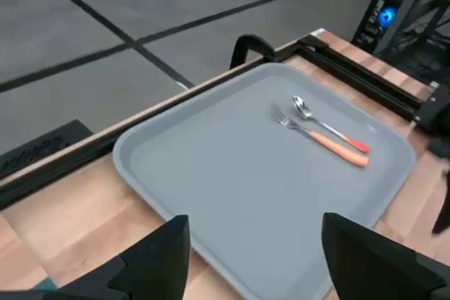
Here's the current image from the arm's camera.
Camera distance of the tray at 219,168? Give it in cm. Number only.
51.0
Is the tray at 219,168 left or right of the robot hand?
left
